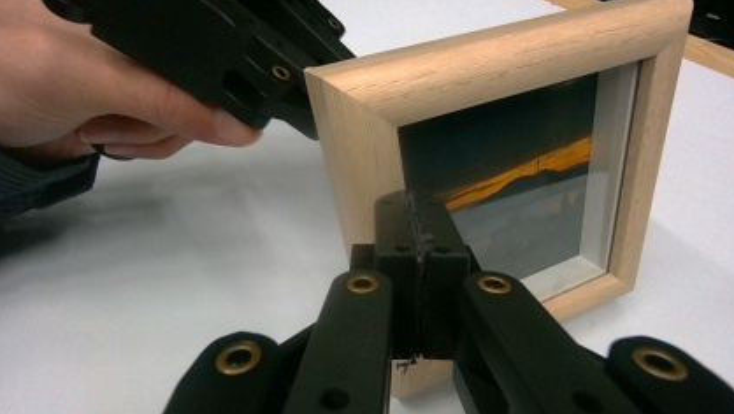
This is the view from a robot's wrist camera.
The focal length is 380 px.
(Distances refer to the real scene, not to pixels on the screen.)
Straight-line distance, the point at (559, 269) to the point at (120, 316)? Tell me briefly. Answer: Approximately 19.9 centimetres.
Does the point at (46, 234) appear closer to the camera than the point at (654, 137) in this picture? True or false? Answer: false
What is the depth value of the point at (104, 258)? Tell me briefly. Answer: 19.8 centimetres, roughly.
